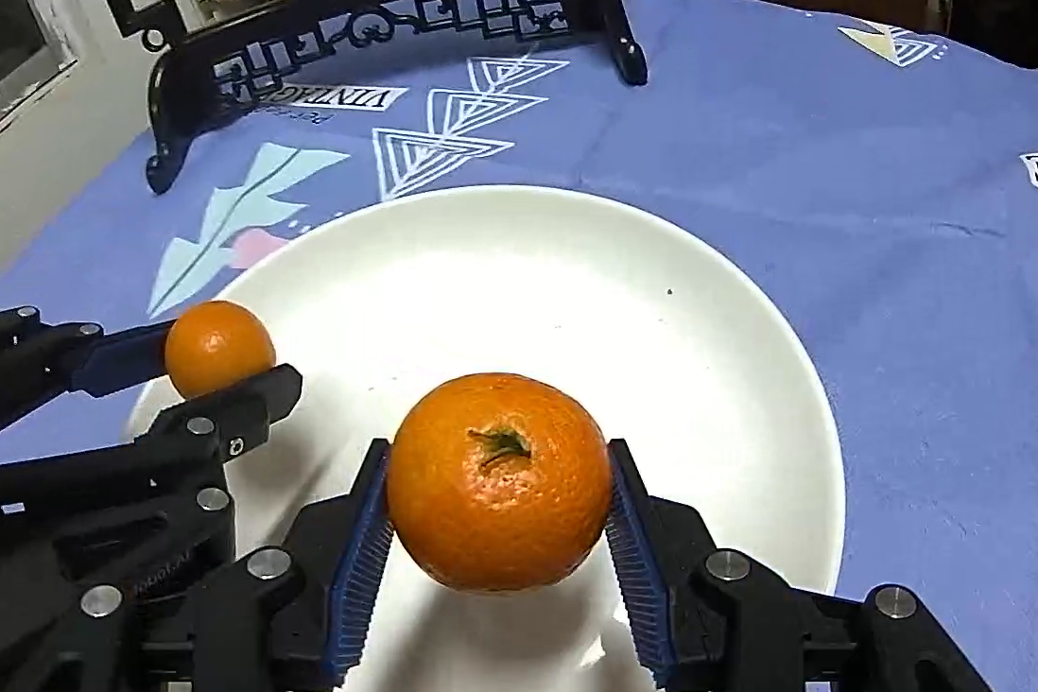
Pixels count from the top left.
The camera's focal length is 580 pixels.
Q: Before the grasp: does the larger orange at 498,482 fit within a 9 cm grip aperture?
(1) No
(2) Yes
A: (2) Yes
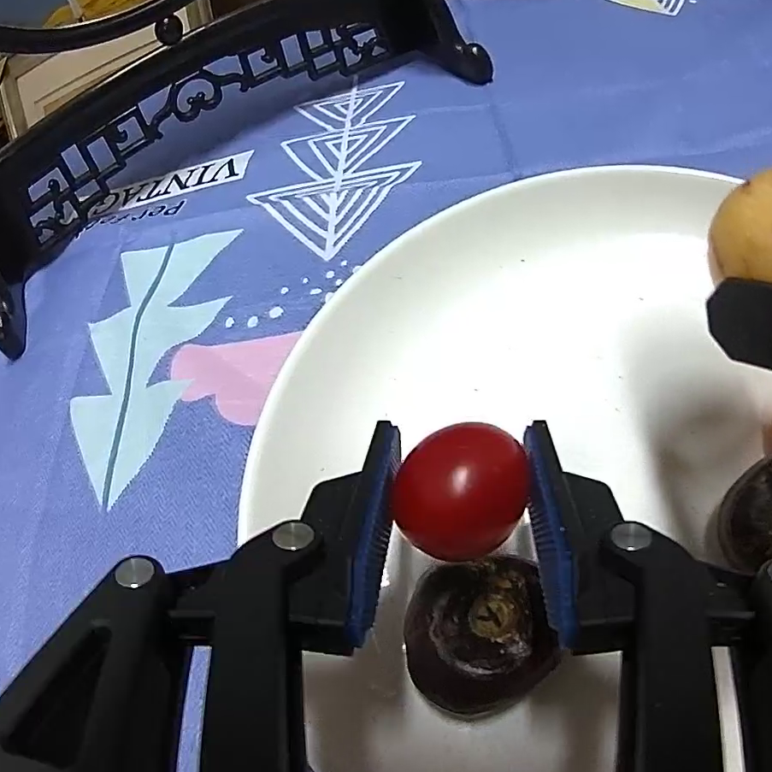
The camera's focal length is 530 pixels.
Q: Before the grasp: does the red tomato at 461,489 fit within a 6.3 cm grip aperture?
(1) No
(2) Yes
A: (2) Yes
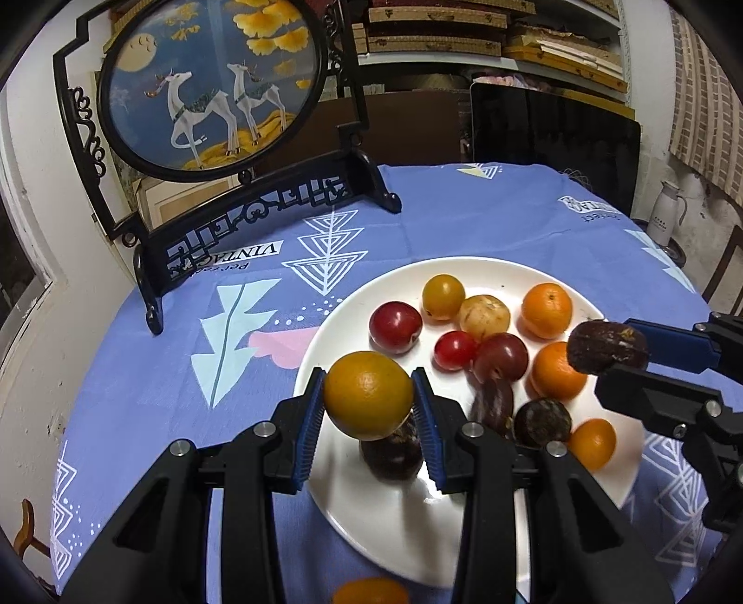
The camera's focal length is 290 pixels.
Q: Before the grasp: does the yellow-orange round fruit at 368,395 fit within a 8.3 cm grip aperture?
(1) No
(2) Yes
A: (2) Yes
